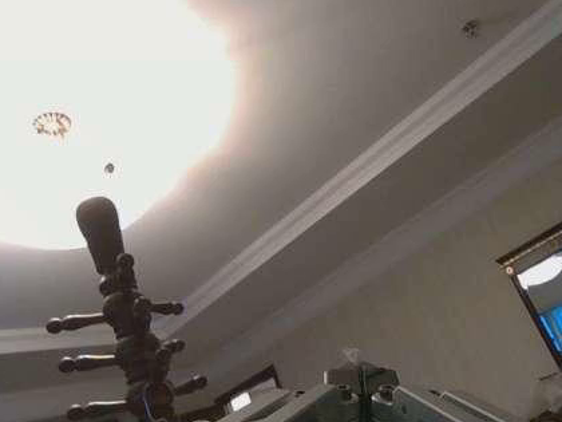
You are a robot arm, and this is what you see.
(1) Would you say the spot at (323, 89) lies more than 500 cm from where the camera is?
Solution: no
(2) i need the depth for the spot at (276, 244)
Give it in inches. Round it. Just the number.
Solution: 141
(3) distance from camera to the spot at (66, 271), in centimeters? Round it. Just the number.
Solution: 309
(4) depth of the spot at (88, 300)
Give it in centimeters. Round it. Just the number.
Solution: 352
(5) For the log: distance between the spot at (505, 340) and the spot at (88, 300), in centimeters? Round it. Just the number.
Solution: 281
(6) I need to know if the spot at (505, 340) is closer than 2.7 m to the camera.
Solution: no
